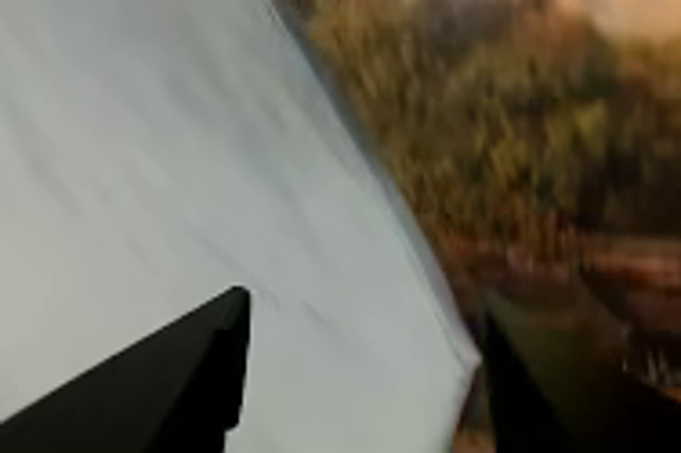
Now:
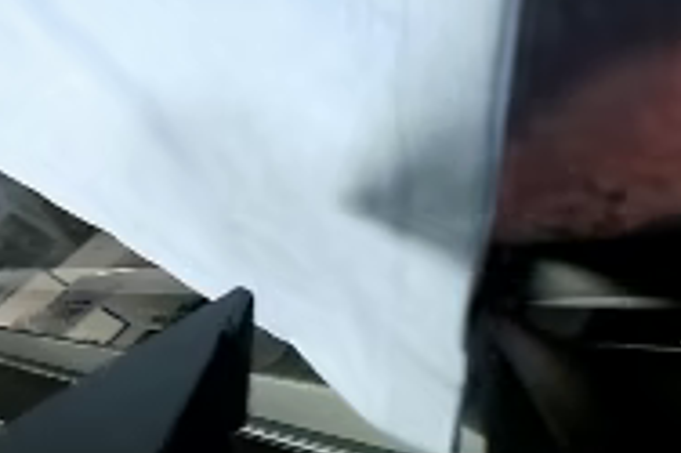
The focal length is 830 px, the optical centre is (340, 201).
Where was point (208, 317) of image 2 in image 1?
on the gripper
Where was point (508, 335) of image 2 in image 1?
on the gripper
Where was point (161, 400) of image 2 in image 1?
on the gripper
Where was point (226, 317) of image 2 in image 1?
on the gripper
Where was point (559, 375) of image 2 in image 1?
on the gripper
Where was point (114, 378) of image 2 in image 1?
on the gripper
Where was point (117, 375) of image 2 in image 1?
on the gripper
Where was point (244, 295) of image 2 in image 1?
on the gripper
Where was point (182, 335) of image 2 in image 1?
on the gripper
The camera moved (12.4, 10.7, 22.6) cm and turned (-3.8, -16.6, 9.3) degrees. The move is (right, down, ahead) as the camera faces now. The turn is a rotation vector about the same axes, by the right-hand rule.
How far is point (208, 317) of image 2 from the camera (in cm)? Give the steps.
Same point in image 1: it moves with the camera, so can't triangulate
Depth: about 17.8 cm
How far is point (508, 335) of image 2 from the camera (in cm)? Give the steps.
Same point in image 1: it moves with the camera, so can't triangulate
Depth: about 16.5 cm
